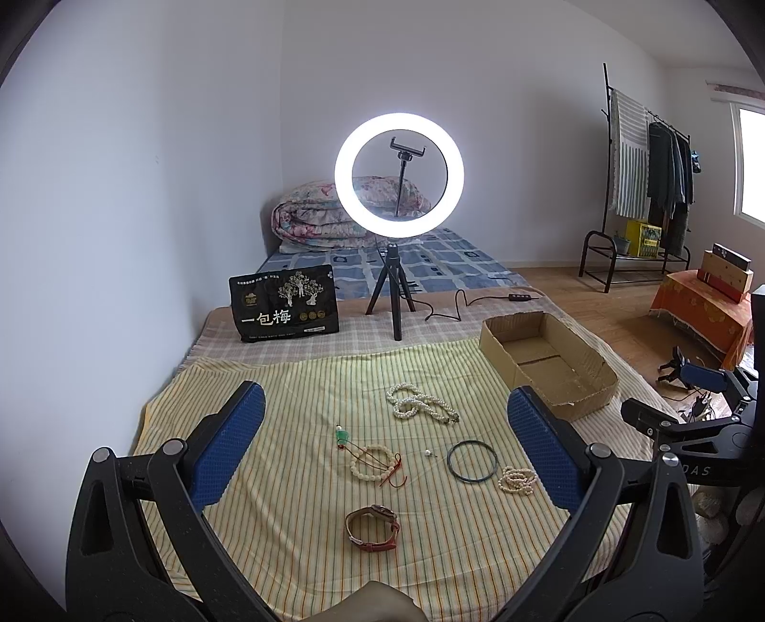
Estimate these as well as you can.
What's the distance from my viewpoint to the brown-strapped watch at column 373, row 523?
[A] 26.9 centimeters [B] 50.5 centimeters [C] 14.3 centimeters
A
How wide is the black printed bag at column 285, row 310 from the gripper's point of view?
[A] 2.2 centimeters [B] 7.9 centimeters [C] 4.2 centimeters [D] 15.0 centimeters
D
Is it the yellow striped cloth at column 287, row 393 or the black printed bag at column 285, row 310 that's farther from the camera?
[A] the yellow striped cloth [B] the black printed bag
B
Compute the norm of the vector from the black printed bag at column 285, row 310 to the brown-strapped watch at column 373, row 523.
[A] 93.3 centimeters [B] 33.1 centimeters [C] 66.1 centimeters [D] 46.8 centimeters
D
